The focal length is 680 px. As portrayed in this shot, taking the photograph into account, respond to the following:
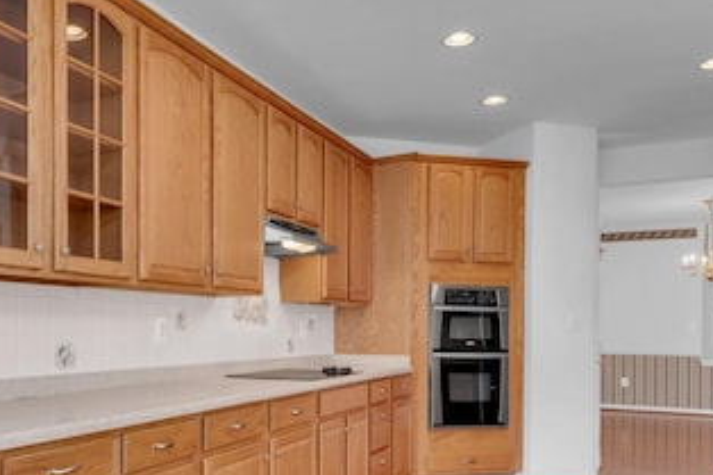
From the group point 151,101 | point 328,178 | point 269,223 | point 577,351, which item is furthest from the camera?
point 577,351

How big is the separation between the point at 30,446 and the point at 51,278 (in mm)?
694

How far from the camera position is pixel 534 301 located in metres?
5.09

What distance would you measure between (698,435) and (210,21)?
6700 millimetres

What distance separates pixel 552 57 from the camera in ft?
13.1

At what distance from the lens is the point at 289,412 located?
297 cm

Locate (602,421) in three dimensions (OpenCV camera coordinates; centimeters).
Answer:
(288, 222, 835)

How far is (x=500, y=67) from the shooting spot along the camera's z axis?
409 cm

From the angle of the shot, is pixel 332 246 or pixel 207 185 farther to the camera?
pixel 332 246

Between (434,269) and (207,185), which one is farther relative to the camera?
(434,269)

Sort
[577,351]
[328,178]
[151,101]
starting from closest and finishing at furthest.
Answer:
[151,101] < [328,178] < [577,351]

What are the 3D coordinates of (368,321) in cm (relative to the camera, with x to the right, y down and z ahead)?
(7, 62, 495)

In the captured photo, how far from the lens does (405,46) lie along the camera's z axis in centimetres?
373

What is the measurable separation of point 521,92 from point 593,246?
1.43 metres

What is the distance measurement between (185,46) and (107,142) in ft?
2.27

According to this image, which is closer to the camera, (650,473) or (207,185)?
(207,185)

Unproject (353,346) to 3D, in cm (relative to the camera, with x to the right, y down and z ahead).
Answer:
(-4, 81, 497)

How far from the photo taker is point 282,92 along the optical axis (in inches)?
170

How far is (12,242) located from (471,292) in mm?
3585

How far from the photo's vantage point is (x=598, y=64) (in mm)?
4118

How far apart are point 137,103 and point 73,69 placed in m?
0.34

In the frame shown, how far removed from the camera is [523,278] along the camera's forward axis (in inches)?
202

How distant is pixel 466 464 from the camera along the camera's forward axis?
482 centimetres
